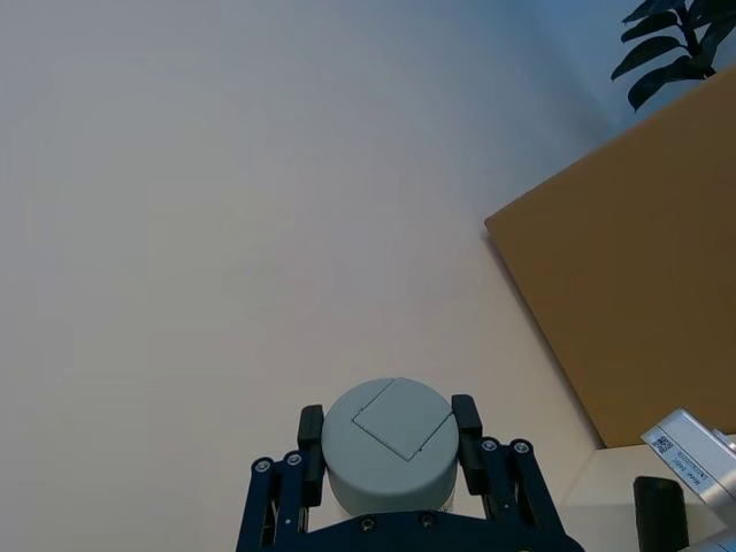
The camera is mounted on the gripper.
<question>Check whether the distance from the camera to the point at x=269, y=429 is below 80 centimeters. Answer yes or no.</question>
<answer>yes</answer>
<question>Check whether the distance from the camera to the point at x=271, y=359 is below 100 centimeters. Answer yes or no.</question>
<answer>yes</answer>
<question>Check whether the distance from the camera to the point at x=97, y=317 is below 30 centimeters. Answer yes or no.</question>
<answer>no</answer>
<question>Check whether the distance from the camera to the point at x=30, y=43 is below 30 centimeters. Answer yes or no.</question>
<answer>no</answer>
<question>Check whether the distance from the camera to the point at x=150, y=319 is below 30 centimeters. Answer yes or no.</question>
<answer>no</answer>
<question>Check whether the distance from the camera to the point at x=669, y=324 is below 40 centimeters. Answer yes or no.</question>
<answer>no</answer>
